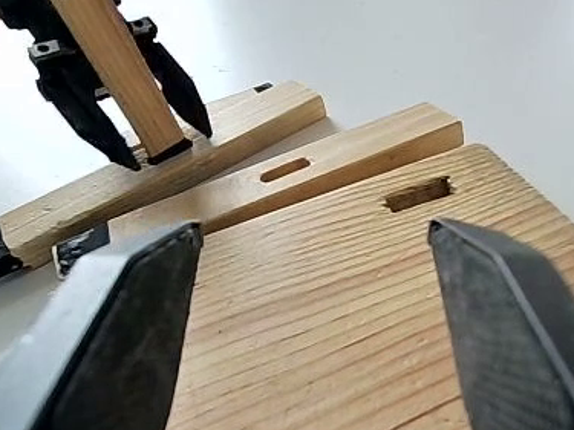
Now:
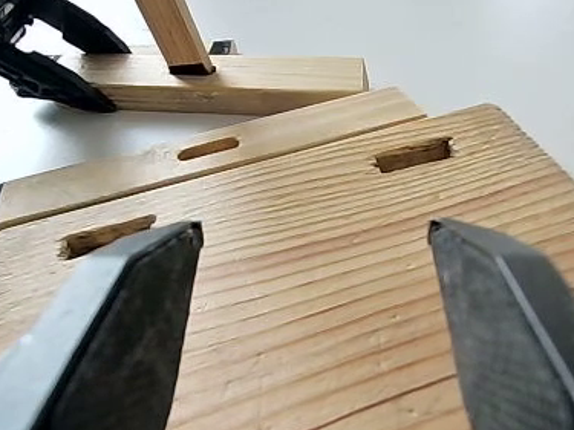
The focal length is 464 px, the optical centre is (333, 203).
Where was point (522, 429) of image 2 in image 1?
on the gripper
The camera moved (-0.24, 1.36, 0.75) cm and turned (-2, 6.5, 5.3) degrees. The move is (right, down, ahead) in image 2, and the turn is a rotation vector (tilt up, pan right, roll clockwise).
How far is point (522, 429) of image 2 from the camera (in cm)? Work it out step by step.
In image 1: it moves with the camera, so can't triangulate
Depth ≈ 6.3 cm
